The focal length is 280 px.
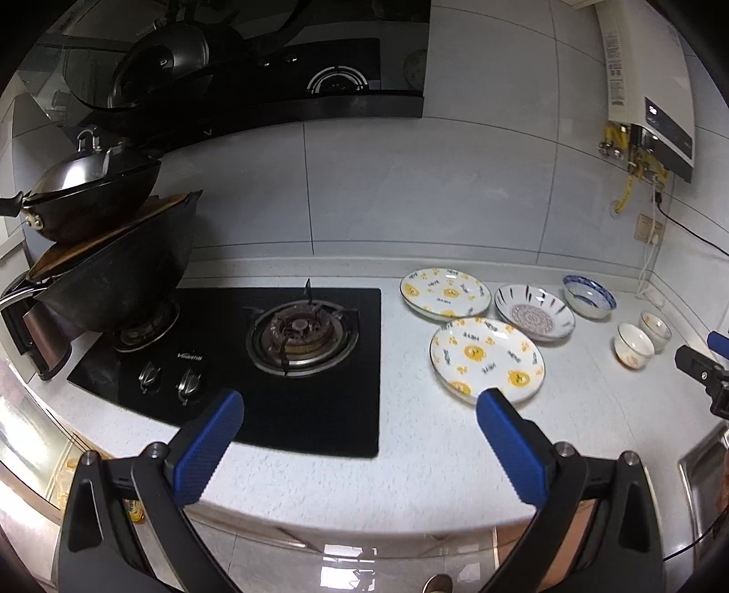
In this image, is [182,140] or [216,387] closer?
[216,387]

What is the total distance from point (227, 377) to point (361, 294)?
0.32m

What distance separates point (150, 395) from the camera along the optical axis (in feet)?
1.15

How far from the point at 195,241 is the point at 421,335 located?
60.8 centimetres

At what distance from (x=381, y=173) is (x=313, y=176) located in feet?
0.47

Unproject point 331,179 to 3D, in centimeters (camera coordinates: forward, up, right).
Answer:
(54.6, 26.6, -6.4)

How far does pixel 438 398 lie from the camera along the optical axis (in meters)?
0.37

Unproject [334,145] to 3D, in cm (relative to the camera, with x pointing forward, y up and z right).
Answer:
(50.3, 32.8, -5.5)

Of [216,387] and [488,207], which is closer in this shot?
[216,387]

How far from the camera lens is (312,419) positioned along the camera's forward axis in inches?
13.48

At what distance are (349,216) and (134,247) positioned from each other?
0.44 m

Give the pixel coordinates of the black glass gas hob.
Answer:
[255, 365]

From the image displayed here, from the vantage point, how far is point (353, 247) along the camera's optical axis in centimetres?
63.4

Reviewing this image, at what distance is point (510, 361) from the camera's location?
40.9cm

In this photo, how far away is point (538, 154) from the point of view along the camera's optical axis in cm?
46.6

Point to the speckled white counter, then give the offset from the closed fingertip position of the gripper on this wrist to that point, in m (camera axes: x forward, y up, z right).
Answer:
[410,461], offset (0.163, -0.149, 0.059)

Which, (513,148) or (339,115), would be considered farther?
(513,148)

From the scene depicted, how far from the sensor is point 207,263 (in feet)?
2.15

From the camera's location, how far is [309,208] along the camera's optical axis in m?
0.58
